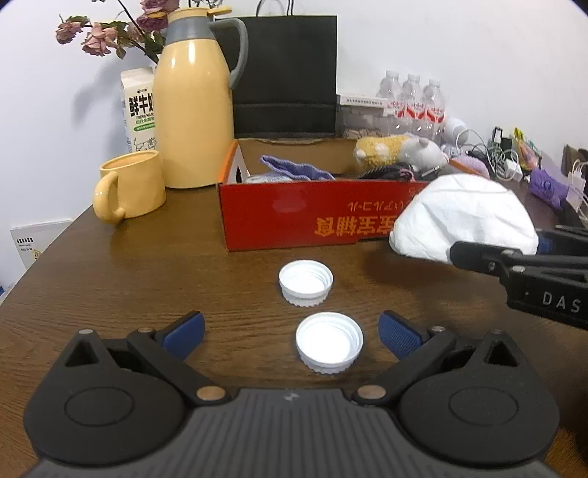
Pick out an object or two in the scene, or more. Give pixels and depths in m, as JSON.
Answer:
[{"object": "white cap", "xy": [330, 341], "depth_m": 0.162}]

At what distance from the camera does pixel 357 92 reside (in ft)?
1.973

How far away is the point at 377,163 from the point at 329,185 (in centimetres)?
17.0

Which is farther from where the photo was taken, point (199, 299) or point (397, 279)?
point (397, 279)

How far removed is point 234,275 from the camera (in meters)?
0.238

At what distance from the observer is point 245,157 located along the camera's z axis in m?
0.436

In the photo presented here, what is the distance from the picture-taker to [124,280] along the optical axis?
0.227m

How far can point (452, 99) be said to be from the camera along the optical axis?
60.6 cm

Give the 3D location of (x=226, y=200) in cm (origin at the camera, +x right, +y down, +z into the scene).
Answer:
(-5.8, -4.0, 23.6)

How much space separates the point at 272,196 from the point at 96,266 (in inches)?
8.26

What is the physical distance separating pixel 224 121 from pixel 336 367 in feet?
1.322

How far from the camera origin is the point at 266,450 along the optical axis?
0.041 m

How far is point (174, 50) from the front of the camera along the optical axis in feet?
1.051

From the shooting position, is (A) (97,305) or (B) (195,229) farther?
(B) (195,229)

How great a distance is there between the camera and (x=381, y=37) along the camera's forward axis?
51.8cm

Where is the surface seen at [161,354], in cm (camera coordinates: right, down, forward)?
(-4.2, 3.5, 7.6)

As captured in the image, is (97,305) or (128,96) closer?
(97,305)

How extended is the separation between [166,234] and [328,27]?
1.610 feet
